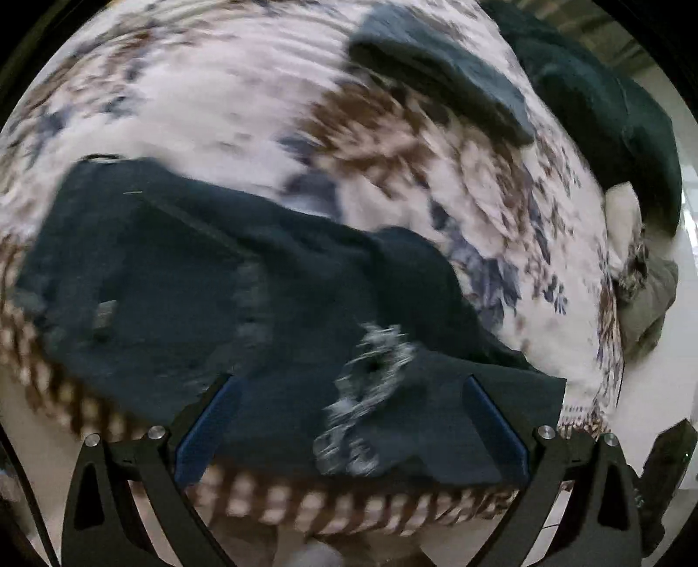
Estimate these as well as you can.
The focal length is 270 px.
Input: depth of the spot at pixel (529, 187)
Measure in inches. Return JSON.
Output: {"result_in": 12}
Input: which one is more distant the spot at pixel (482, 253) or the spot at pixel (325, 390)
Return JSON.
Output: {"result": "spot at pixel (482, 253)"}
Input: How far do you reckon the spot at pixel (482, 253) is from the spot at pixel (329, 70), in inches? Return JSON.
Output: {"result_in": 11}
Input: What's the depth of the spot at pixel (500, 302) in this frame, in inches? Return JSON.
Output: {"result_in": 10}
Input: How far from the camera would you say the spot at pixel (449, 81) is, in inches? Return JSON.
Output: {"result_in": 10}
Input: What's the distance from my viewpoint to the spot at pixel (329, 70), in inches? Return JSON.
Output: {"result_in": 9}
